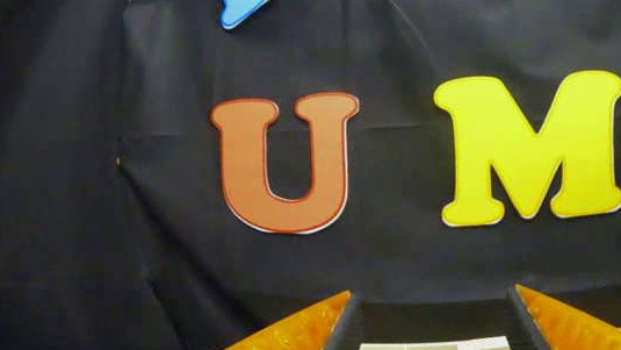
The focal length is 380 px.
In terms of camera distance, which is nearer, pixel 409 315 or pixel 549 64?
pixel 549 64

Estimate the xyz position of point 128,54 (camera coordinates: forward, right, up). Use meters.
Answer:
(0.747, -0.454, 0.287)

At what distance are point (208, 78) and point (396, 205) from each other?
1.508 ft

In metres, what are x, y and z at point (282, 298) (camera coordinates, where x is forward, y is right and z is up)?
(0.713, -0.072, -0.279)

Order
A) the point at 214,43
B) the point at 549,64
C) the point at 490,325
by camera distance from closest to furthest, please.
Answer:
the point at 549,64 < the point at 490,325 < the point at 214,43

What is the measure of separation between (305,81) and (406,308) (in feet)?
1.634

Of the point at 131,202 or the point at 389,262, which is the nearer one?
the point at 389,262

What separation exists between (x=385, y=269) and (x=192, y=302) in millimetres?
489

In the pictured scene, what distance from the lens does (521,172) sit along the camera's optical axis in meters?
0.514

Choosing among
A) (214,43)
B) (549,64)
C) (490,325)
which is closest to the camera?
(549,64)

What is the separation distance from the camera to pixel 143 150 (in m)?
0.755

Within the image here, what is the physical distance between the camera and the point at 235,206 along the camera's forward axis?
0.707m

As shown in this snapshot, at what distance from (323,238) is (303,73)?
33.4 centimetres

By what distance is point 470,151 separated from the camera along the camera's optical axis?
21.26 inches

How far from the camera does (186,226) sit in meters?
0.753

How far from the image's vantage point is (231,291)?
0.757 metres

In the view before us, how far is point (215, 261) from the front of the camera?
0.750 m

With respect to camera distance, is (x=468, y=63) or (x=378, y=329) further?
(x=378, y=329)

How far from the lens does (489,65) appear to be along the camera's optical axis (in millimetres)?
513

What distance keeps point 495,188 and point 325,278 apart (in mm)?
359

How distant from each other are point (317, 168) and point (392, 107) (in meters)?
0.176

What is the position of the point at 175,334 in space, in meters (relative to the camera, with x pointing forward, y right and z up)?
(0.830, -0.385, -0.458)

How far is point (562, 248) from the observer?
0.509 m
